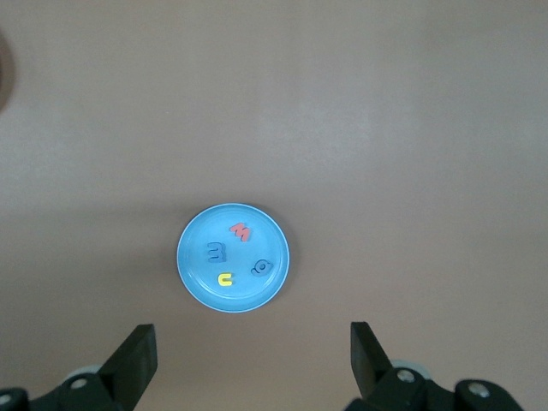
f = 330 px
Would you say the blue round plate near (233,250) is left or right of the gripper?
Left.
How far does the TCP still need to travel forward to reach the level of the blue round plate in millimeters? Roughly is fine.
~432 mm.
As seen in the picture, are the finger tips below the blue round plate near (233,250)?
Yes.
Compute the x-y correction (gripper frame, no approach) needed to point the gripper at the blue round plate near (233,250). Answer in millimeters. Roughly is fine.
Left by 62 mm and down by 69 mm.
